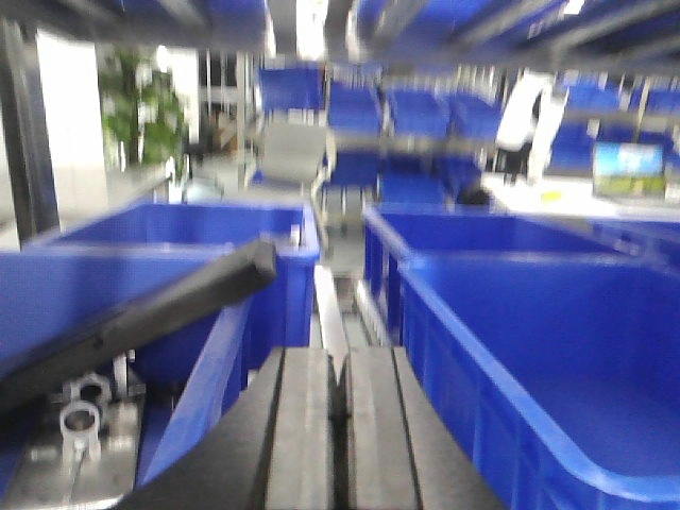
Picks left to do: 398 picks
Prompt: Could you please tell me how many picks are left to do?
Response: 398 picks

Prompt: Which of pixel (601,307) and the dark bar @ (139,320) is at the greater distance from the camera?
Response: pixel (601,307)

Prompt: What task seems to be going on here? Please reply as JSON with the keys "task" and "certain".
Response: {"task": "possibly sorting or picking items from bins, though nothing is visibly being held", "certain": false}

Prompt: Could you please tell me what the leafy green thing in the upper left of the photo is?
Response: A plant

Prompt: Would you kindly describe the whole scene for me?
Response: The photo looks out past the gripper over several large blue bins in a bright indoor space. The bin on the right looks empty in the part that can be seen, while some metallic parts lie at the lower left near a dark bar. Farther back there are blue bins on shelves, a grey chair and a green plant, all slightly blurred.

Prompt: camera to pixel (140,46) distance pls
Use cm.
Response: 83.8

